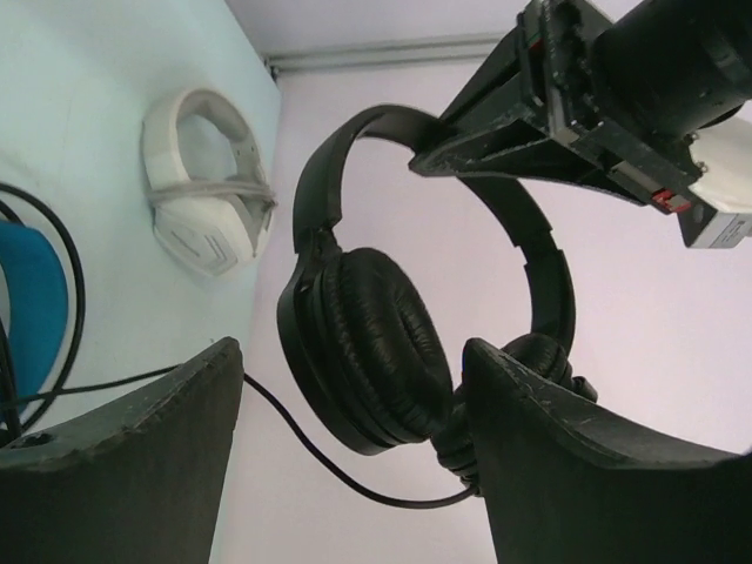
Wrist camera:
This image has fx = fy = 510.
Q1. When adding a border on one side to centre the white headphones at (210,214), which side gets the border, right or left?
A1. left

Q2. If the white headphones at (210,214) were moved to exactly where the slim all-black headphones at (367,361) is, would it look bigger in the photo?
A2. yes

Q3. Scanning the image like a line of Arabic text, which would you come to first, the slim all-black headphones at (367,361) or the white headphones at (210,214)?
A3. the slim all-black headphones

